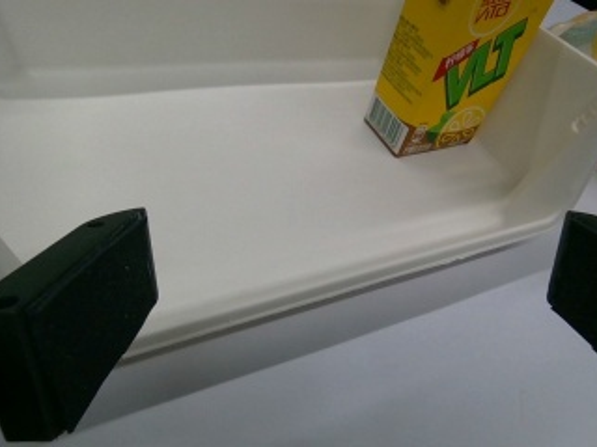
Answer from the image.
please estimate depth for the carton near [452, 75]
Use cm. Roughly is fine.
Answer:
Approx. 21 centimeters
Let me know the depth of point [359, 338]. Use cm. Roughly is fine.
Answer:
Approx. 17 centimeters
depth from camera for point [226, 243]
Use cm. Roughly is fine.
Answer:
Approx. 19 centimeters
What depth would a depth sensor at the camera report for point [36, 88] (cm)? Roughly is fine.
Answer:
Approx. 24 centimeters
